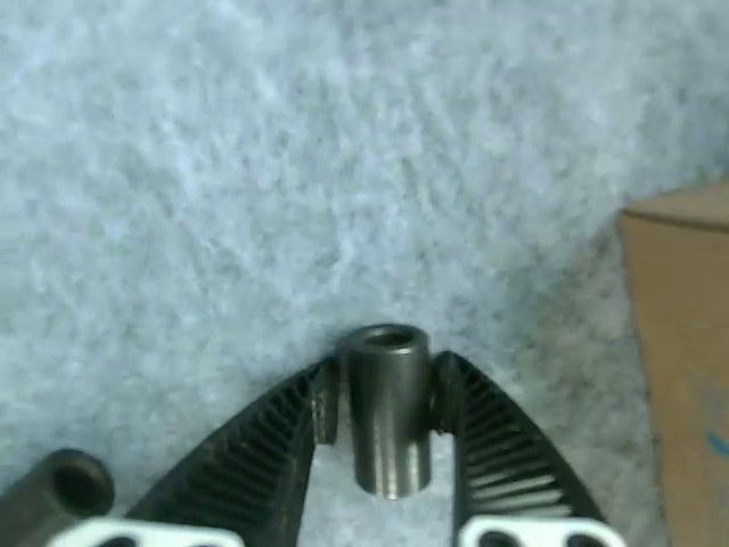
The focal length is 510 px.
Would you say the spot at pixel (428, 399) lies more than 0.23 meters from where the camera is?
nope
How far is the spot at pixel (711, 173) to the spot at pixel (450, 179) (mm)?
It comes to 59 millimeters.
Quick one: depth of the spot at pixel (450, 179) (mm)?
I'd estimate 111 millimeters.
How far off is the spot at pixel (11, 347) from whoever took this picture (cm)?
About 11 centimeters.
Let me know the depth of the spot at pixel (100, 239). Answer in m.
The camera is 0.11 meters from the spot at pixel (100, 239).
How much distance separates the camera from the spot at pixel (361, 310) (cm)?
It's about 12 centimeters away.
